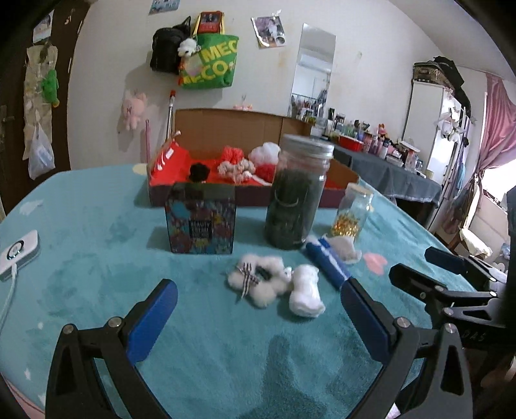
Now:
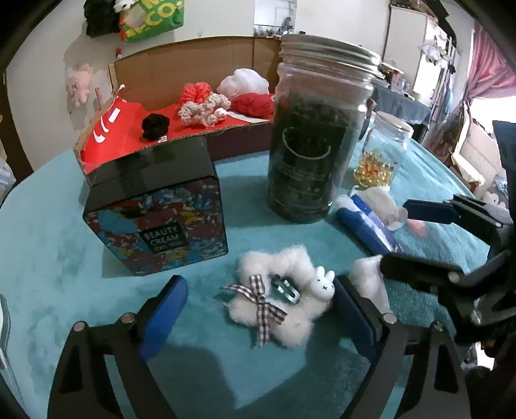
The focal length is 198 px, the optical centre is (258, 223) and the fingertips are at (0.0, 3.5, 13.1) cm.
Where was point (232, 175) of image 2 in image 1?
[246, 216]
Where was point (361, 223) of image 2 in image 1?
[320, 253]
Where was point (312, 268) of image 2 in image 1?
[280, 267]
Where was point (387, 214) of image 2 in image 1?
[346, 253]
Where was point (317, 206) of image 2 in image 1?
[291, 237]
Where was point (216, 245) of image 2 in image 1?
[226, 245]
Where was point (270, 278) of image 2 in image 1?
[256, 266]
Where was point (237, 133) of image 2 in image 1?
[254, 190]
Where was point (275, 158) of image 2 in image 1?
[270, 205]
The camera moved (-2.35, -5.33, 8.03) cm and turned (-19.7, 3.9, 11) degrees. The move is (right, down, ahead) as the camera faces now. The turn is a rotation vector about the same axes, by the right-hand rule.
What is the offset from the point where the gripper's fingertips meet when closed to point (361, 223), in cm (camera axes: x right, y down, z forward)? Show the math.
In image 1: (320, 253)
Lens distortion: too large to triangulate
Estimated depth ≈ 13.3 cm
Right of the camera ≈ 7.6 cm
Down from the camera ≈ 0.0 cm
Offset = (right, down, depth) - fingertips = (7.6, 0.0, 13.3) - (0.0, 3.5, 13.1) = (7.6, -3.5, 0.2) cm
Would the fingertips close on that exact spot? no
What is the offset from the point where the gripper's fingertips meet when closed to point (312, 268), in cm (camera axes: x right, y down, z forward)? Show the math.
In image 1: (280, 267)
Lens distortion: small
Corrected for the turn = (280, 267) rotated by (19.7, -3.9, -11) degrees = (268, 195)
Shift in y = 195 - 268 = -73 px
Pixels from centre = 195 - 223 = -28 px
Depth = (focal length · move down - pixels from centre · move ahead) / shift = (198 · (-5.33) - (-28) · 8.03) / (-73) = (-1055.34 - (-224.84)) / (-73) = -830.5 / (-73) = 11.4 cm
Right of the camera ≈ 3.3 cm
Down from the camera ≈ 2.7 cm
Offset = (right, down, depth) - fingertips = (3.3, 2.7, 11.4) - (0.0, 3.5, 13.1) = (3.3, -0.8, -1.7) cm
Would the fingertips close on that exact spot? maybe
